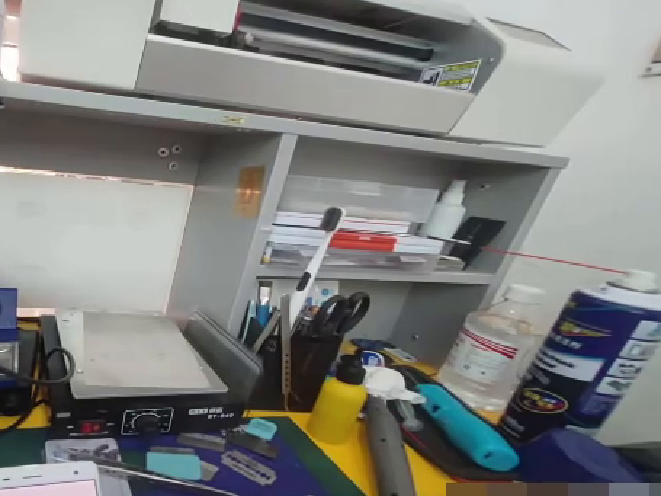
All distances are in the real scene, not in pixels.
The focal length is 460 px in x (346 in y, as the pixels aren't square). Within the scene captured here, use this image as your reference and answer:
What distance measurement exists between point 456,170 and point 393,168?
96 millimetres

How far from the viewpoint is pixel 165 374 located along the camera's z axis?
14.47 inches

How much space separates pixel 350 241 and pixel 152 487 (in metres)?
0.33

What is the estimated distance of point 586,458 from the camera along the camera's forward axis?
449 millimetres

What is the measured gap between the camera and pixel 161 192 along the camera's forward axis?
52.4 centimetres

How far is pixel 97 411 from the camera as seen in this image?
12.31 inches

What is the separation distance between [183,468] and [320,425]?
14.4 cm

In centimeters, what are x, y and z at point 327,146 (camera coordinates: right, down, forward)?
(-0.9, -15.2, 57.0)

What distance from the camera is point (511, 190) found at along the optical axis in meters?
0.65

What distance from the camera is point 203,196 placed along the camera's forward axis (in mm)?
558

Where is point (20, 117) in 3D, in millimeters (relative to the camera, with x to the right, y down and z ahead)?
(-322, -193, 427)

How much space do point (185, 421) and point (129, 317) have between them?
184mm

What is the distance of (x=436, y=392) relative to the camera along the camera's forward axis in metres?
0.53

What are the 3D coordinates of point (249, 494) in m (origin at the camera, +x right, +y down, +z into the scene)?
(-0.055, 0.230, 0.327)

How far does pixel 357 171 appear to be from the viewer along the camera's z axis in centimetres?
60.0

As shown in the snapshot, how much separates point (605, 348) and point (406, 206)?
0.725ft

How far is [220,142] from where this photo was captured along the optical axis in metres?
0.51
